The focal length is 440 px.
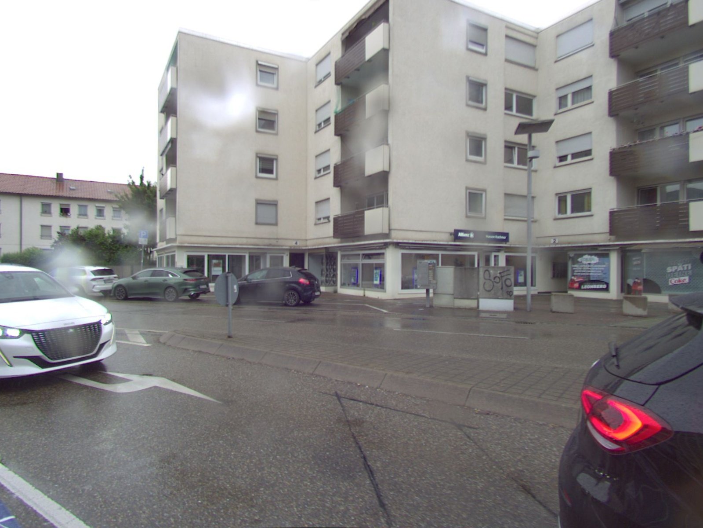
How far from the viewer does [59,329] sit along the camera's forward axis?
5.08m

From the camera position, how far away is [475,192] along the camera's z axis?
22.9 metres

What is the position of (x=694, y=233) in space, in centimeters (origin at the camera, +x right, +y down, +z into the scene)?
(1407, -121, 1922)

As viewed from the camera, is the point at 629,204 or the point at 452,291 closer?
the point at 452,291

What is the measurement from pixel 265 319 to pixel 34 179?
55.0 meters

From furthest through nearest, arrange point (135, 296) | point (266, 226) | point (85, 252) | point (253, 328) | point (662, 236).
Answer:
point (85, 252) → point (266, 226) → point (662, 236) → point (135, 296) → point (253, 328)

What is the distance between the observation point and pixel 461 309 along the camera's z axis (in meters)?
15.9

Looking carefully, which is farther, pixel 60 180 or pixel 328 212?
pixel 60 180

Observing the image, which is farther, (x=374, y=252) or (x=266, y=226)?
(x=266, y=226)

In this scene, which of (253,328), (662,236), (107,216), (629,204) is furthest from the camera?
(107,216)

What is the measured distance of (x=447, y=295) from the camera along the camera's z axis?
1617 centimetres

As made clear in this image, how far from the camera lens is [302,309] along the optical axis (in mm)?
16072

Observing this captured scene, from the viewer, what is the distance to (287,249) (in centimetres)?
2688

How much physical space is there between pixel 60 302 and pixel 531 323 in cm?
1194

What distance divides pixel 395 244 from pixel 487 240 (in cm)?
559

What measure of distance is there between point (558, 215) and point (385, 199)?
9.36 meters

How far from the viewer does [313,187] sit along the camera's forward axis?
88.7 ft

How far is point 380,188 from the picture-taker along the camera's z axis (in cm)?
2351

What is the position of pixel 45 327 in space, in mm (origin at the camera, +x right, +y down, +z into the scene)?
(-3626, 730, 4930)

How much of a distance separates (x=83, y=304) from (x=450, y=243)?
18145 mm

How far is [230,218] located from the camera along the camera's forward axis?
25.3 m

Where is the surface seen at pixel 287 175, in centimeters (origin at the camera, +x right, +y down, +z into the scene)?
(-405, -538, 2727)

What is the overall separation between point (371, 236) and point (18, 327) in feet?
56.0
